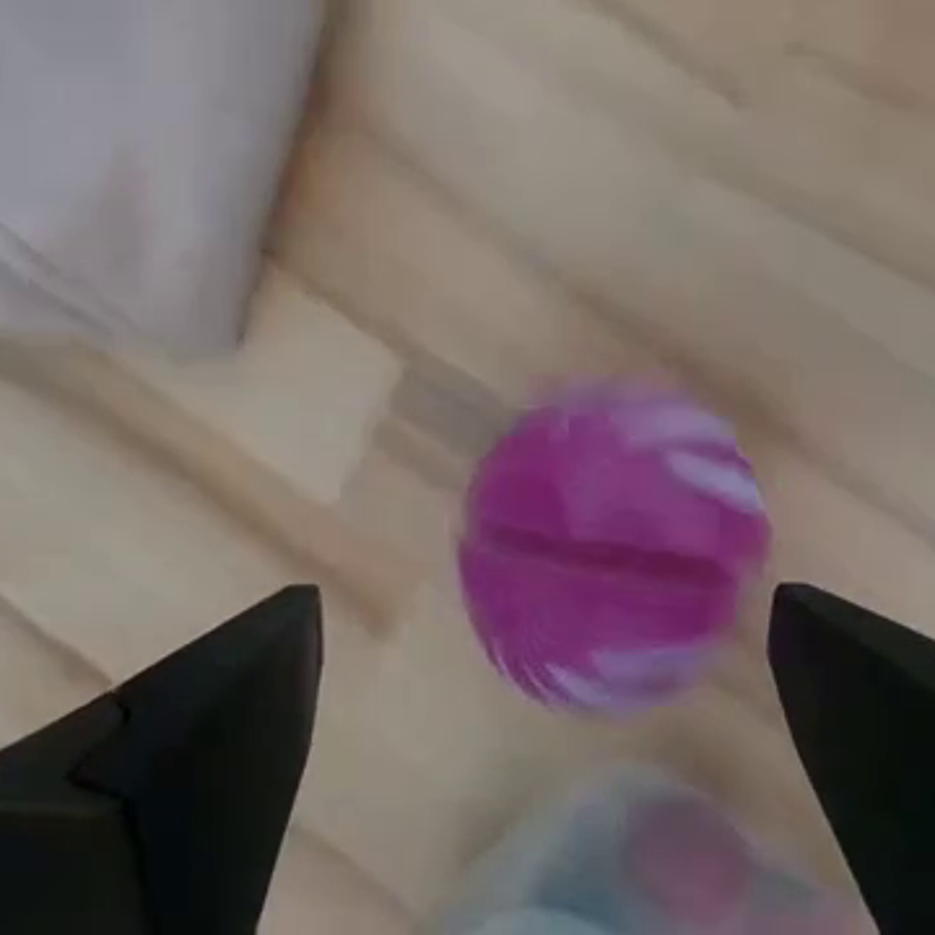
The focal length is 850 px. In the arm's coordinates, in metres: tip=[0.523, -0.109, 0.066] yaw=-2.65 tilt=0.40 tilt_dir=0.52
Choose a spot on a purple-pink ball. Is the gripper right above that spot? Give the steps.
Purple-pink ball: pixel (614, 544)
Spot straight below the gripper: (597, 566)
Gap right in the picture ≈ 0.003 m
Gap up in the picture ≈ 0.003 m
Picture right, in the arm's axes = (cos(yaw), sin(yaw)) = (cos(-2.65), sin(-2.65)) = (-0.882, -0.472)
Picture up, in the arm's axes = (-sin(yaw), cos(yaw)) = (0.472, -0.882)
Move = gap right · picture right + gap up · picture up = 0.003 · (-0.882, -0.472) + 0.003 · (0.472, -0.882) = (-0.001, -0.004) m
Goal = tip + move = (0.523, -0.109) + (-0.001, -0.004) = (0.522, -0.113) m
Length of the move = √((-0.001)² + (-0.004)²) = 0.004 m
Lined up (within 0.02 m)? 0.004 < 0.02, so yes
